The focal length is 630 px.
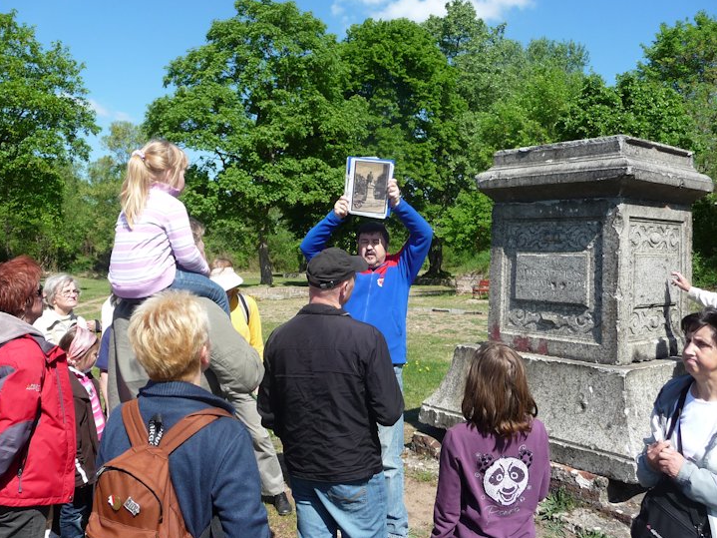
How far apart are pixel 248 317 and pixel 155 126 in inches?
1067

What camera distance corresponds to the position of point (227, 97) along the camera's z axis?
92.7 feet

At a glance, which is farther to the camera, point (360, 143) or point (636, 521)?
point (360, 143)

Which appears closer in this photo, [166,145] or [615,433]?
[166,145]

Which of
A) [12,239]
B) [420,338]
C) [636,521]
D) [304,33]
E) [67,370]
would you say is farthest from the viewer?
[12,239]

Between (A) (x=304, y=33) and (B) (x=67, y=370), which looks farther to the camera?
(A) (x=304, y=33)

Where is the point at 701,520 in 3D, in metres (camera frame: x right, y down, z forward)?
(1.41, 1.03, 2.62)

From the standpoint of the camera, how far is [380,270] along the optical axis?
14.7ft

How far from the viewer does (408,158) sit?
31337mm

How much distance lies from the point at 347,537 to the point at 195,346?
1.32 m

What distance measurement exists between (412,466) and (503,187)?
2481 millimetres

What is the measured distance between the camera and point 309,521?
10.1ft

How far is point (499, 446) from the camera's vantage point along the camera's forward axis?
270 cm

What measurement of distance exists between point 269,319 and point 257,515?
15352 mm

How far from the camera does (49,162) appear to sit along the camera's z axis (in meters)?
28.4

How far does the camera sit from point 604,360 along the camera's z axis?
4.74 metres

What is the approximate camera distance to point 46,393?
3.15 m

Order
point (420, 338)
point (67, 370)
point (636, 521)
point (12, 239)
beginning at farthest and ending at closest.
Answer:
point (12, 239) > point (420, 338) > point (67, 370) > point (636, 521)

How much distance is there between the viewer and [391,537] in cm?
401

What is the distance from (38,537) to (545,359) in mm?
3612

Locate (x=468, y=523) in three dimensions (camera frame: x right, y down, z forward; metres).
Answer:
(0.46, 1.07, 2.70)

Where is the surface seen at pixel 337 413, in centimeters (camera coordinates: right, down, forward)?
(-10, 67, 293)

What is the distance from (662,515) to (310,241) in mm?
2790
